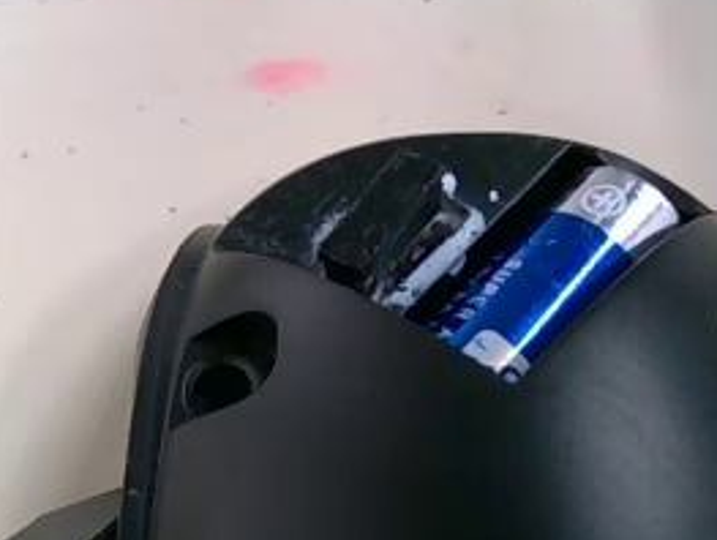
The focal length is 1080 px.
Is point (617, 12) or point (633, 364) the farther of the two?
point (617, 12)

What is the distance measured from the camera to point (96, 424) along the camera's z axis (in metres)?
0.11

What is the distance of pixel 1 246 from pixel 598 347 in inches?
2.47

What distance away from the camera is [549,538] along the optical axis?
0.07m

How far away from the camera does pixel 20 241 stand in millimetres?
113

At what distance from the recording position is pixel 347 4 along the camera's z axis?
13.9 centimetres

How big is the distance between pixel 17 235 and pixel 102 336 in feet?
0.04

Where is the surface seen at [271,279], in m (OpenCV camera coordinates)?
(-0.007, 0.001, 0.089)

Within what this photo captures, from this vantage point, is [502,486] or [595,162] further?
[595,162]

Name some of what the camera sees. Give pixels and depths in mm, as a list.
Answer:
- blue battery (557, 276): 88 mm

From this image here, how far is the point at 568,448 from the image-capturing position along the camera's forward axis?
0.08 metres

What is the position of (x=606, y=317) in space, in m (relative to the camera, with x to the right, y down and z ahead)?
(0.020, 0.004, 0.085)

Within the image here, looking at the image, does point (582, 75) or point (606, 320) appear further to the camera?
point (582, 75)

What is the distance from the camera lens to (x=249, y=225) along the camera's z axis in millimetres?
96

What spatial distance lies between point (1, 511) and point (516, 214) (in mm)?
55

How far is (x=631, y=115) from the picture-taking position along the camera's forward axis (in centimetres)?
12.9

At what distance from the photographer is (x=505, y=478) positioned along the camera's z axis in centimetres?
7.5
